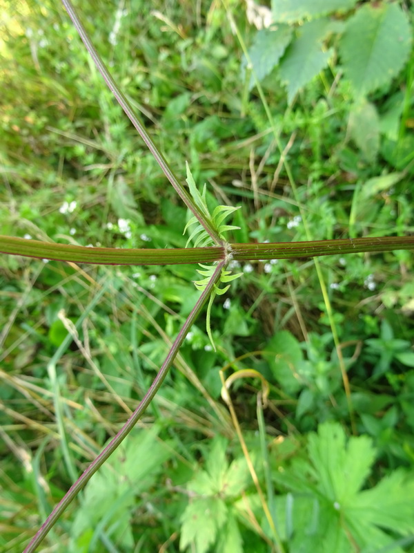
> Could you estimate how far the thin green stalk located at <305, 225> is from the camera in millimeters?
Approximately 293 mm.
> Estimate the camera's range to the nettle leaf located at <306, 56>. Use millimeters.
The camera is 308 mm from the nettle leaf located at <306, 56>.
> Tell me how far it is between point <359, 160> and point <5, 52>. Use millimeters.
Best guess: 315 mm.
> What's the z-distance of the broad green leaf located at <121, 486> from the camera in millimeters?
About 319 mm from the camera.
> What's the spatial distance between the thin green stalk located at <305, 225> and the broad green leaf located at <121, 486> in millimeters?
Estimated: 199 mm.
